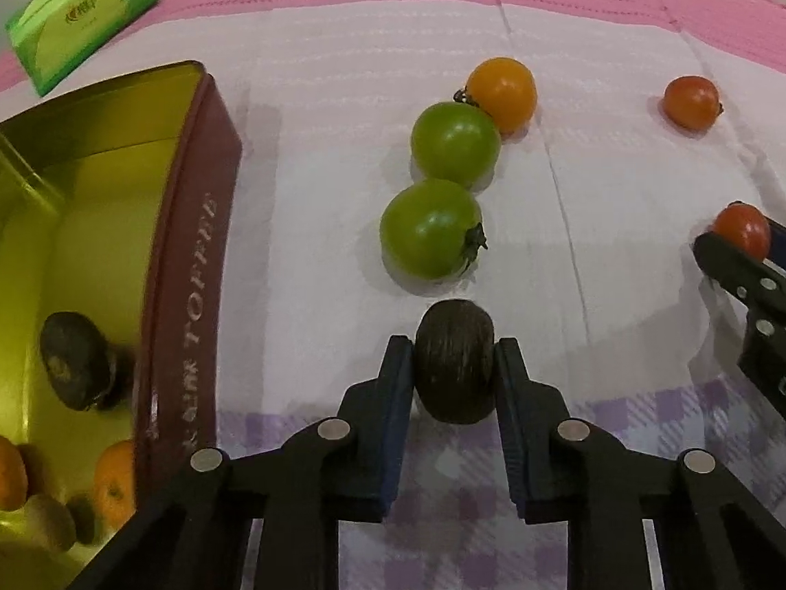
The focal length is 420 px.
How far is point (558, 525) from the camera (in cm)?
11.8
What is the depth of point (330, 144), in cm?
18.7
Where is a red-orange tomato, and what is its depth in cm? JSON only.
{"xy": [692, 101], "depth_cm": 19.6}
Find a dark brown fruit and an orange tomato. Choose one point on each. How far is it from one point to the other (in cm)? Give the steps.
Dark brown fruit: pixel (454, 369), depth ≈ 11.2 cm
Orange tomato: pixel (502, 93), depth ≈ 17.4 cm
Offset in the image plane ≈ 10.0 cm
Depth offset = 17.4 − 11.2 = 6.2 cm
Distance = √(offset in the image plane² + depth offset²) = √(10.0² + 6.2²) = 11.8 cm
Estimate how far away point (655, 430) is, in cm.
13.5
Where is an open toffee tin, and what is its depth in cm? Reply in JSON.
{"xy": [192, 254], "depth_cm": 12.8}
